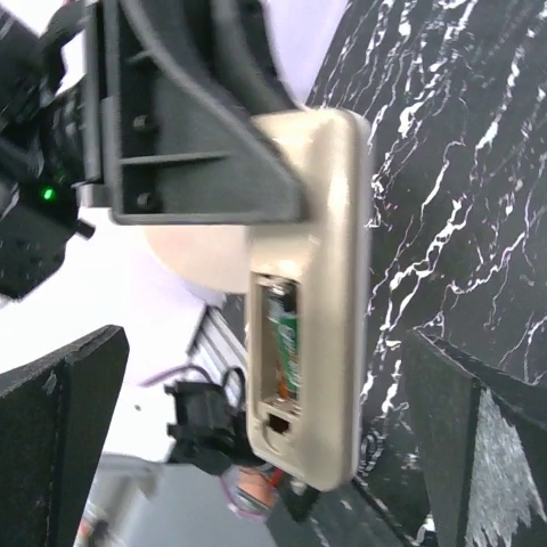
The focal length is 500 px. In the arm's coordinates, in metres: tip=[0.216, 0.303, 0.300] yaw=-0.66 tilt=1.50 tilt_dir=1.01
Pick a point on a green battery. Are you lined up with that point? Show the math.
Green battery: at (284, 287)
Going straight down, the gripper lands at: (321, 356)
Offset right in the picture ≈ 0.000 m
Offset up in the picture ≈ 0.021 m
Picture right, in the arm's axes = (cos(yaw), sin(yaw)) = (cos(-0.66), sin(-0.66)) = (0.790, -0.613)
Picture up, in the arm's axes = (-sin(yaw), cos(yaw)) = (0.613, 0.790)
Move = offset right × picture right + offset up × picture up = 0.000 × (0.790, -0.613) + 0.021 × (0.613, 0.790) = (0.013, 0.017) m
Target = tip + move = (0.216, 0.303) + (0.013, 0.017) = (0.229, 0.320) m
Distance to move = √(0.013² + 0.017²) = 0.021 m
Lined up (within 0.02 m)? 0.021 ≥ 0.02, so no
